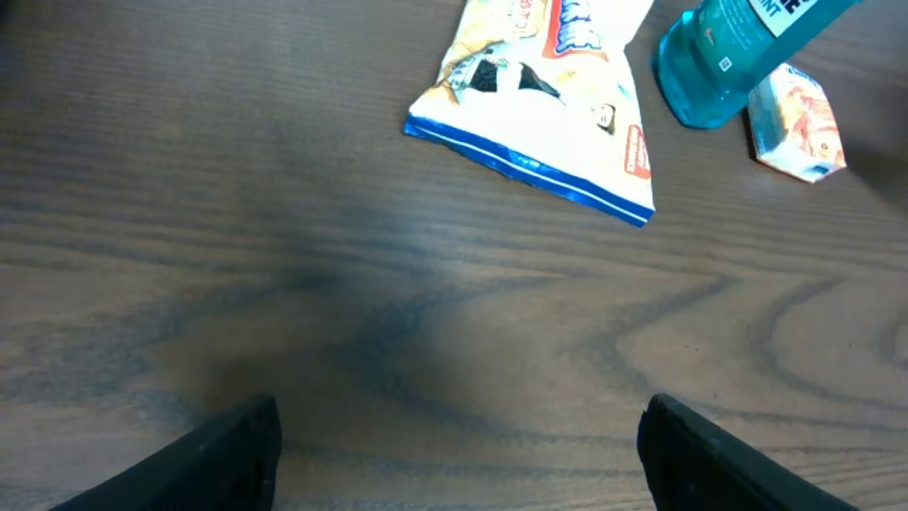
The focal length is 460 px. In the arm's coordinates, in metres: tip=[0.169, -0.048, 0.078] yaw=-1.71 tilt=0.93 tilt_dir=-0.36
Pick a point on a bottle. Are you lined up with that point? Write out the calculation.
Bottle: at (732, 37)
Going straight down, the gripper lands at: (385, 444)
Error right in the picture ≈ 0.172 m
Error up in the picture ≈ 0.213 m
Picture right, in the arm's axes = (cos(yaw), sin(yaw)) = (cos(-1.71), sin(-1.71)) = (-0.139, -0.990)
Picture up, in the arm's axes = (-sin(yaw), cos(yaw)) = (0.990, -0.139)
Move = error right × picture right + error up × picture up = 0.172 × (-0.139, -0.990) + 0.213 × (0.990, -0.139) = (0.187, -0.200) m
Goal = tip + move = (0.169, -0.048) + (0.187, -0.200) = (0.356, -0.248) m
Distance to move = √(0.187² + (-0.200)²) = 0.274 m
Lined up (within 0.02 m)? 0.274 ≥ 0.02, so no
